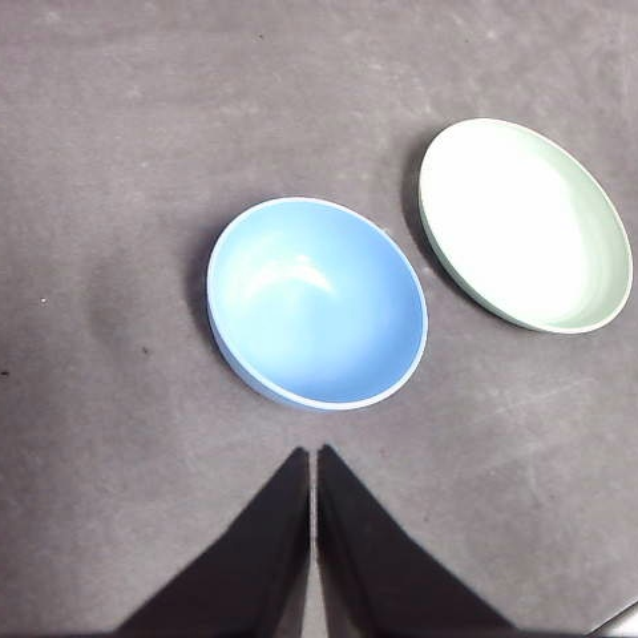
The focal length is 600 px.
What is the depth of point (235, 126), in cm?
45.3
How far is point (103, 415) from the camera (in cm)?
33.2
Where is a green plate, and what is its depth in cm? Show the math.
Position in the image: (524, 223)
Edges: (433, 139), (613, 318)
Span in pixels = √((613 − 433)² + (318 − 139)²) = 254 px
Physical span ≈ 20.0 cm
Depth = focal length × physical span / span in pixels = 600 × 20.0 / 254 = 47.2 cm
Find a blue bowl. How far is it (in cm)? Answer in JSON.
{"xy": [315, 302], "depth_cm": 39.8}
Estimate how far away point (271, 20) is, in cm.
51.6
